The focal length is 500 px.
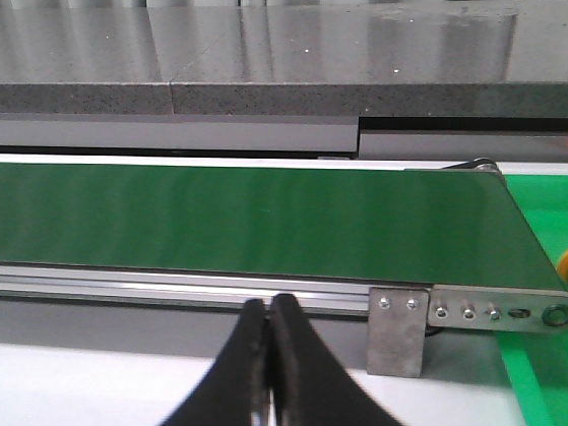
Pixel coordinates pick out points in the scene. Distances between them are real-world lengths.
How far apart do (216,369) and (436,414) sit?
26.2cm

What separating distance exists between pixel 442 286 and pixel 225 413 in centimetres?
24.6

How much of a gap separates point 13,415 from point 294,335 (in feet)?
0.953

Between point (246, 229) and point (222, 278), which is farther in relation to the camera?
point (246, 229)

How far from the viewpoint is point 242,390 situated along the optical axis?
0.076m

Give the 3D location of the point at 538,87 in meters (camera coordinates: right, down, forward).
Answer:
(0.271, -0.134, 0.546)

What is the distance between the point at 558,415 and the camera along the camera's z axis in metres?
0.300

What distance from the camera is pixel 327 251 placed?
12.89 inches

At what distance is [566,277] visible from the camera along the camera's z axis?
38.4 cm

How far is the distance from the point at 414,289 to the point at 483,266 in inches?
1.85

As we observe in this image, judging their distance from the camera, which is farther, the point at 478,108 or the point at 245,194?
the point at 478,108

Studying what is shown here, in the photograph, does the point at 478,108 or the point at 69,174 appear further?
the point at 478,108

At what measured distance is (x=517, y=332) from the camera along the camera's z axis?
0.312 meters

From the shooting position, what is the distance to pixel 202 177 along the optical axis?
423mm

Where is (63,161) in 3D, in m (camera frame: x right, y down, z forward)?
(-0.282, -0.066, 0.631)

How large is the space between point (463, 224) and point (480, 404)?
115 mm

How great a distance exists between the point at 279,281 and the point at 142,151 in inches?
15.95

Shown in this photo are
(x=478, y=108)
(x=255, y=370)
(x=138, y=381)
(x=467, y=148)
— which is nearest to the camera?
(x=255, y=370)

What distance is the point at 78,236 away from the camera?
349mm

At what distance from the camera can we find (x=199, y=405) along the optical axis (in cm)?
7.3

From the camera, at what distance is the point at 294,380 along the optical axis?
0.080 metres

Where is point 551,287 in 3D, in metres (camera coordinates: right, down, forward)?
(0.150, 0.041, 0.291)

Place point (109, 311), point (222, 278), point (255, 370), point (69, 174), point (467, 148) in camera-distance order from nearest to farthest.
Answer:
point (255, 370) → point (222, 278) → point (109, 311) → point (69, 174) → point (467, 148)
